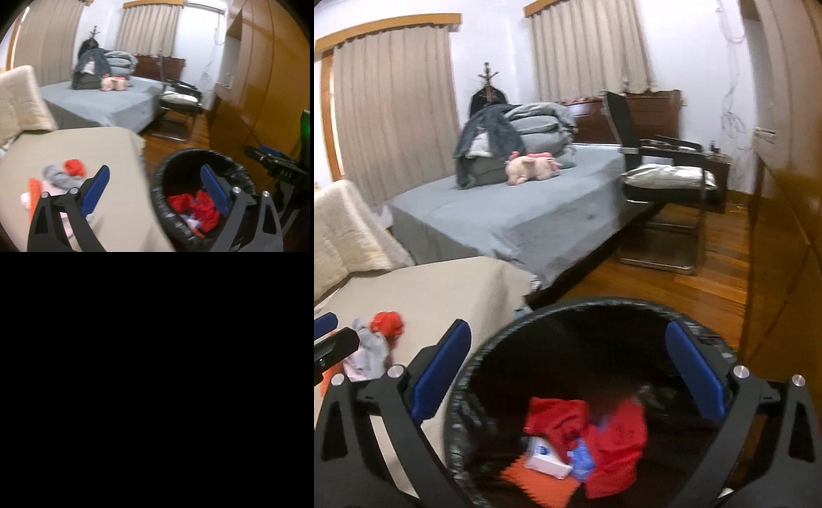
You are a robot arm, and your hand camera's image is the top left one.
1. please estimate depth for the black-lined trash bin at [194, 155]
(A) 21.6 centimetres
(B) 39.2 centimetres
(B) 39.2 centimetres
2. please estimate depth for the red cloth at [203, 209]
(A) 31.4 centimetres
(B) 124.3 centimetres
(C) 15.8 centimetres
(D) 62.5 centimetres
(A) 31.4 centimetres
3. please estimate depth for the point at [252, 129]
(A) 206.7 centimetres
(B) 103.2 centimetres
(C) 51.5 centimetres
(C) 51.5 centimetres
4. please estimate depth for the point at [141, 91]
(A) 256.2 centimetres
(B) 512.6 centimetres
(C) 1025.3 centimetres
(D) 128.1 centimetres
(D) 128.1 centimetres
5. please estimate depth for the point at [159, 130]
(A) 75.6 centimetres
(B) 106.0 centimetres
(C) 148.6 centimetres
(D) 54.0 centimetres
(C) 148.6 centimetres
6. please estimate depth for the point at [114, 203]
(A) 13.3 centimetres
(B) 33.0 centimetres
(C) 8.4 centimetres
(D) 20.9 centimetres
(D) 20.9 centimetres
